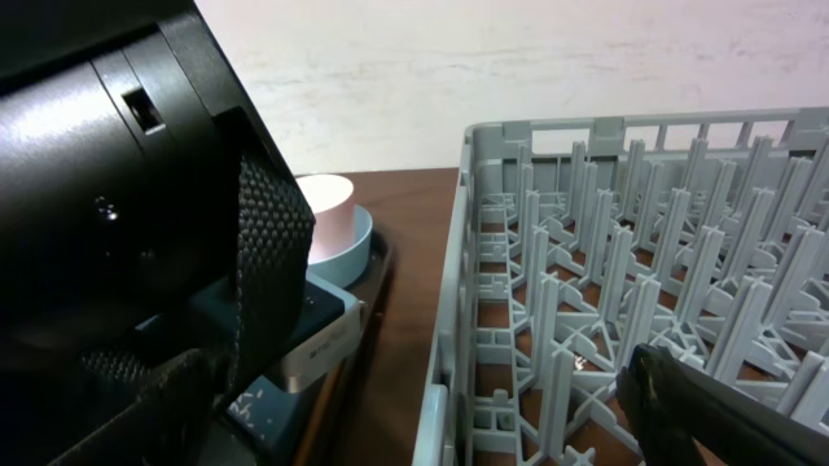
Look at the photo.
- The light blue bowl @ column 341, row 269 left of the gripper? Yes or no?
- yes
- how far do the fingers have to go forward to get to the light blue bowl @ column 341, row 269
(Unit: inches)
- 9.8 inches
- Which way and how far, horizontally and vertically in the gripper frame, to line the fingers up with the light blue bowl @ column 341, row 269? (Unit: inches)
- 2.4 inches left and 4.4 inches down
